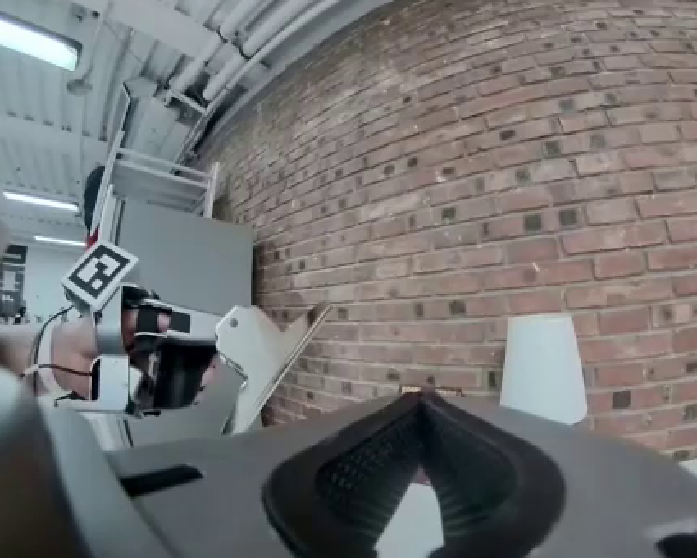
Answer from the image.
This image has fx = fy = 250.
What is the Euclidean distance between the surface at column 479, row 140 and the surface at column 496, row 201?
1: 18 cm
2: 9 cm
Answer:
1
What's nearer the camera in this picture, the surface at column 597, row 91 or the surface at column 264, row 94?
1: the surface at column 264, row 94
2: the surface at column 597, row 91
Answer:
2
Find the distance between the surface at column 530, row 73 and the surface at column 264, row 94.
1: 149 cm
2: 479 cm
3: 267 cm
Answer:
1
Camera-to-surface at column 607, row 110 range?
1: 63 cm
2: 29 cm
Answer:
2
Work out how far the surface at column 607, row 110 is from the surface at column 425, row 238.
1: 57 cm
2: 175 cm
3: 99 cm
Answer:
1
From this vantage point, how far off is the surface at column 425, row 238?
1: 85 cm
2: 60 cm
3: 171 cm
4: 121 cm
Answer:
2
Can you tell how far the surface at column 496, row 201 is from the camera?
1: 24 cm
2: 12 cm
3: 48 cm
4: 99 cm
Answer:
3
What's the camera depth reading for the surface at column 530, row 73?
1: 21 cm
2: 5 cm
3: 10 cm
4: 41 cm
Answer:
4
